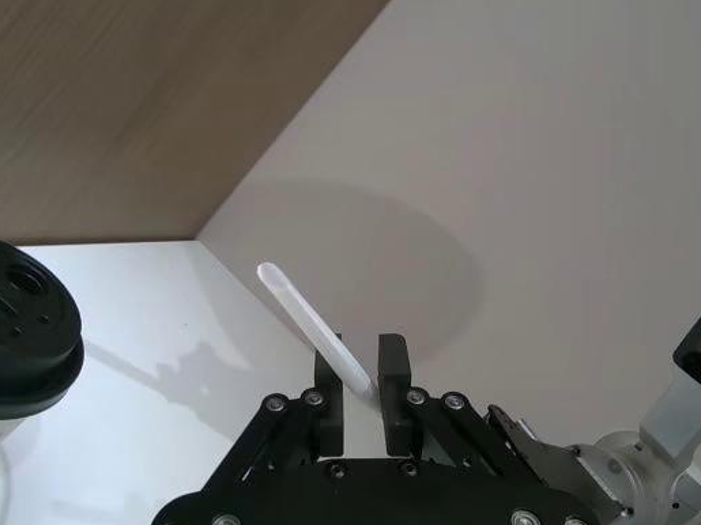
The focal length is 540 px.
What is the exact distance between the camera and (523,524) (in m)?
0.127

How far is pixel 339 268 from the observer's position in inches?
28.40

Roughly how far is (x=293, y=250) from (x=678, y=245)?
0.469m

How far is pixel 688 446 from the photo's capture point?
345mm

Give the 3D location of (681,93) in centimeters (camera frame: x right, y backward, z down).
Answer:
(37.3, -59.7, -19.1)

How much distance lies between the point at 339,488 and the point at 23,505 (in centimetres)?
22.5

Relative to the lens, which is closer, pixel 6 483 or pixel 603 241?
pixel 6 483

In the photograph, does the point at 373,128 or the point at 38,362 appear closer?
the point at 38,362

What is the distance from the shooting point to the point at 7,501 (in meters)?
0.268

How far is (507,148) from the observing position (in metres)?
0.660

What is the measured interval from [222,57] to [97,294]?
0.241 meters

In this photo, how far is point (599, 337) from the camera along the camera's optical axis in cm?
65.4

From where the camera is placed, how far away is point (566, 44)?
0.625 meters

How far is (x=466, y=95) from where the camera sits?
2.178 ft

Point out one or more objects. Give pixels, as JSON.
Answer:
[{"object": "straw", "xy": [309, 317]}]

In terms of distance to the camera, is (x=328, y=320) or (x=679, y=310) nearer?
(x=679, y=310)

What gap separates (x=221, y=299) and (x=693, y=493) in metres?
0.500

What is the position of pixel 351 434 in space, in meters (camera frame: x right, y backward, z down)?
(0.001, -0.622, 0.197)
